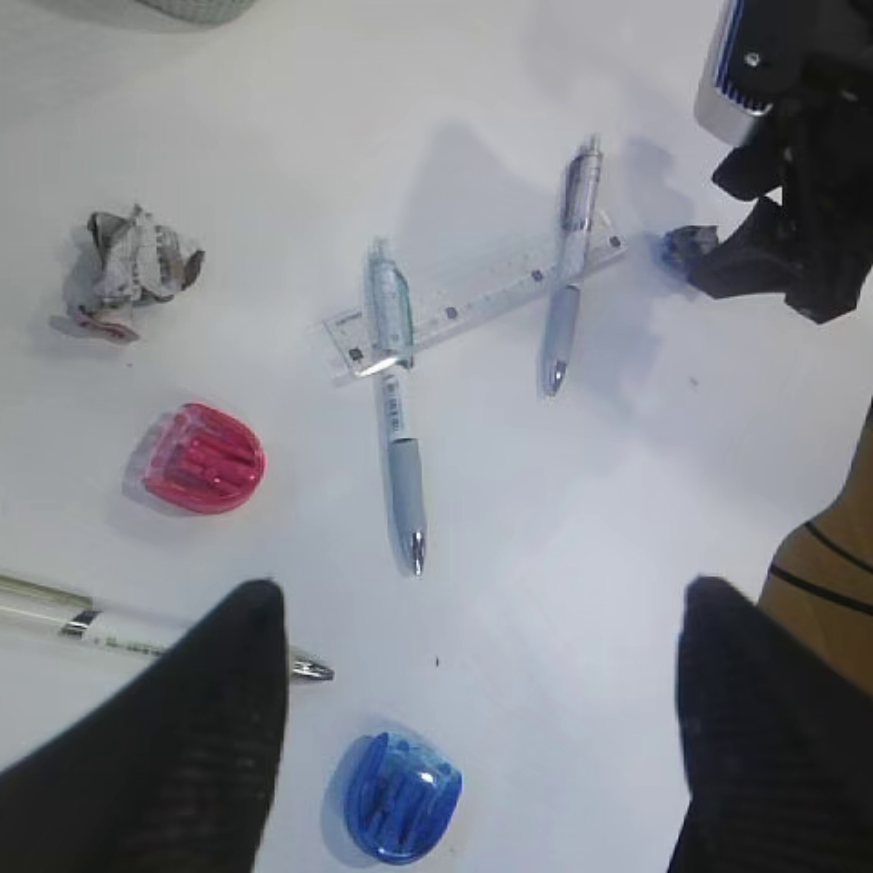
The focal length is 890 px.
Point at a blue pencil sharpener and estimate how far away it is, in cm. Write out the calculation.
Position in the image: (404, 790)
Opposite edges: (353, 777), (446, 824)
Span in the image = sqrt((446 - 353)^2 + (824 - 777)^2) = 104 px
Actual span ≈ 3.7 cm
Distance from the camera = focal length * actual span / span in the image = 890 * 3.7 / 104 = 31.7 cm
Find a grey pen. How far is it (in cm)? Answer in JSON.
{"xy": [582, 180], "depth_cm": 44.5}
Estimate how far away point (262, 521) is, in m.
0.347
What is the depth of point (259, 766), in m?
0.106
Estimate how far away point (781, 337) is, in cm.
47.2
